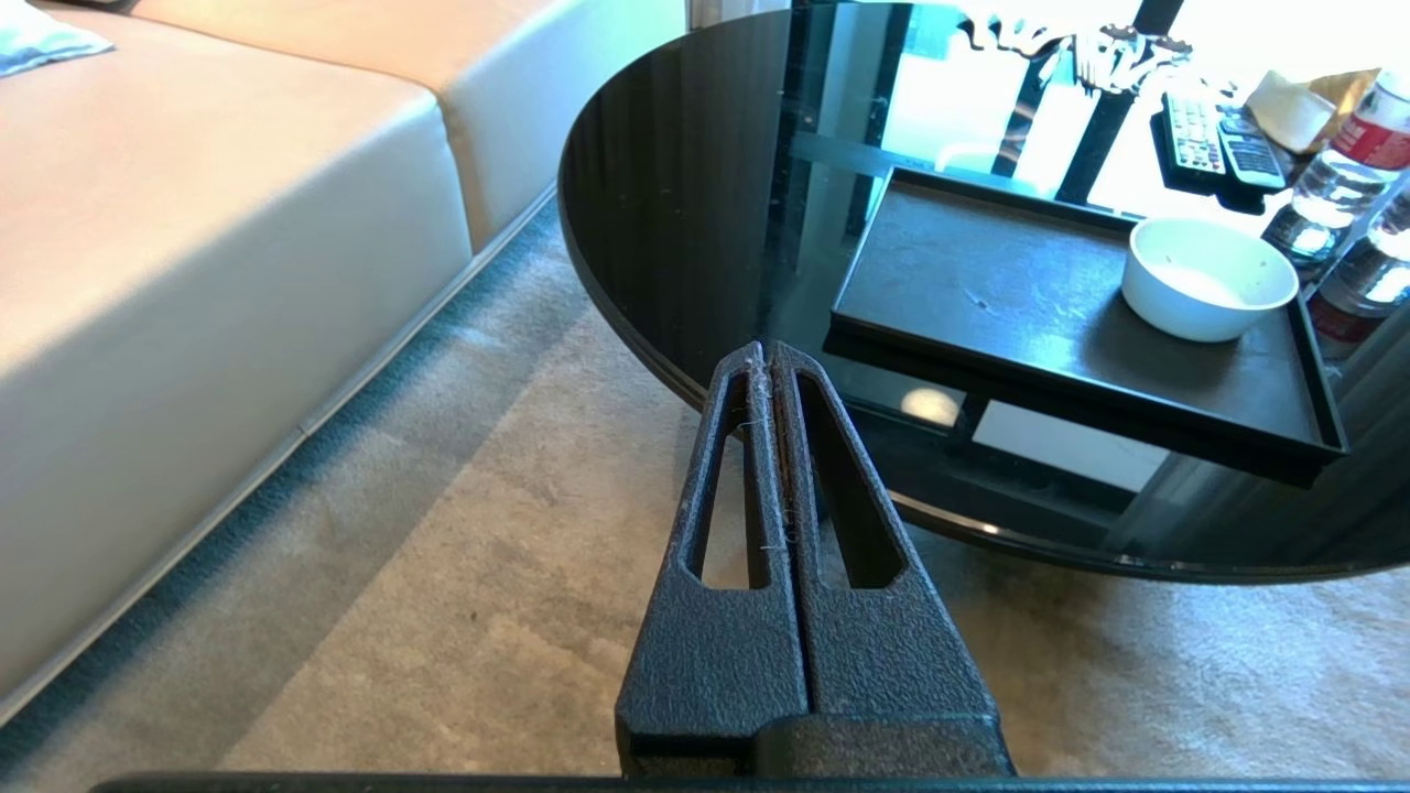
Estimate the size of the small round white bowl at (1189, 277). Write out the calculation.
True size ≈ 11.8 cm
Endpoints: (1126, 262), (1287, 302)
Size in the image = √((1287 − 1126)² + (302 − 262)²) = 166 px
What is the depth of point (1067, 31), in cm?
100.6
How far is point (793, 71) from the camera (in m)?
0.874
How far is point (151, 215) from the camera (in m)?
0.660
